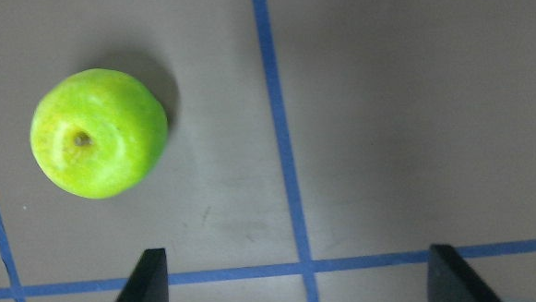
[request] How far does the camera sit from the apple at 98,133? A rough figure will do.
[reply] Looks like 0.25 m.
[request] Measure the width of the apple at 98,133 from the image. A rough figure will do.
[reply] Around 0.08 m, I'd say.
